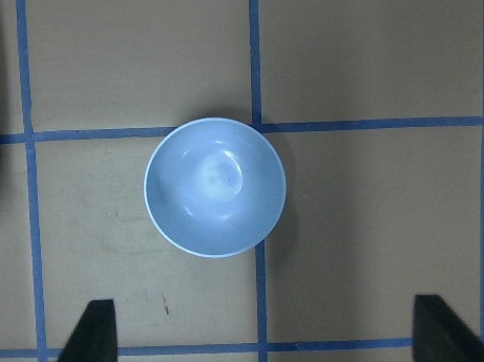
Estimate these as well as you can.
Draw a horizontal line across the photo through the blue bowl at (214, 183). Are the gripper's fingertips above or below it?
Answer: In the photo, the gripper's fingertips are below the blue bowl at (214, 183).
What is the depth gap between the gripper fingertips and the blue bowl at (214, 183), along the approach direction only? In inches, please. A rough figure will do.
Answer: 14 inches.
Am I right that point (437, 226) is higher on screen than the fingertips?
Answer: Yes.
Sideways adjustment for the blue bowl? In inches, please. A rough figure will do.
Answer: Left 1 inch.
